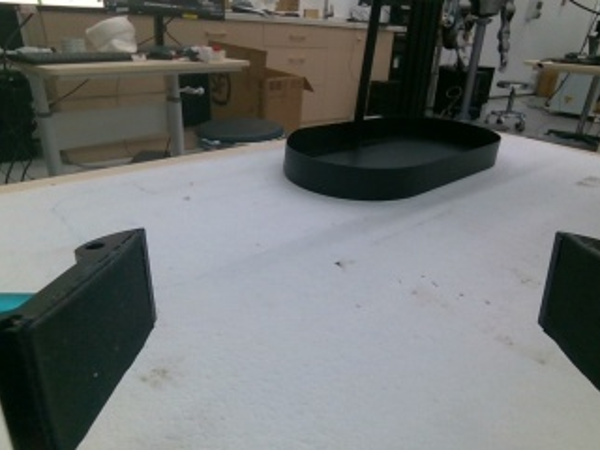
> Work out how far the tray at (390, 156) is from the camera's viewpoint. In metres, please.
Approximately 0.487 m.
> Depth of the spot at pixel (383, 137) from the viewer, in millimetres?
It's 554 mm away.
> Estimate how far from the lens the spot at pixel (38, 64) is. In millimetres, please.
It's roughly 1247 mm from the lens.
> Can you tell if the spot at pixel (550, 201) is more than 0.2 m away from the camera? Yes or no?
Yes.
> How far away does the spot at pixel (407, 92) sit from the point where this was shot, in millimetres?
About 1512 mm from the camera.
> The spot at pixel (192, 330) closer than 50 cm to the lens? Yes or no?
Yes.
